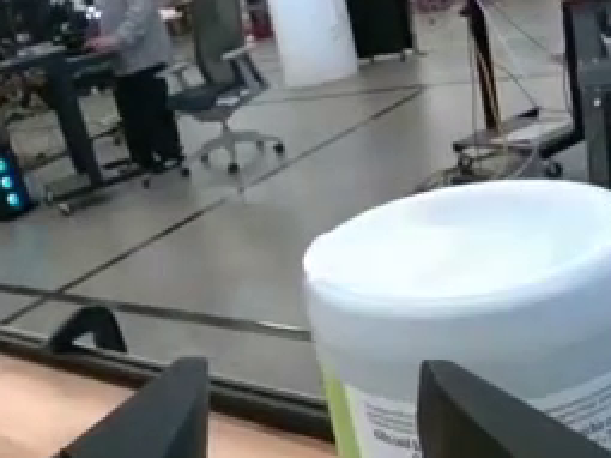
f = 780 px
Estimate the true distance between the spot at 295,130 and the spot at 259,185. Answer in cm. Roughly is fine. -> Around 116 cm, point to point.
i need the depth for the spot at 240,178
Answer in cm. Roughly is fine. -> It's about 473 cm away.
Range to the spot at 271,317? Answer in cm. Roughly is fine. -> The camera is 285 cm from the spot at 271,317.
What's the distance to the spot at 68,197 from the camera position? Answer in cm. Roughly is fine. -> The spot at 68,197 sits about 500 cm away.
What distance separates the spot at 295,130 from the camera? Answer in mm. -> Looks like 5607 mm.
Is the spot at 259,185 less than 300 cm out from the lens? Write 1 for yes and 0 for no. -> 0
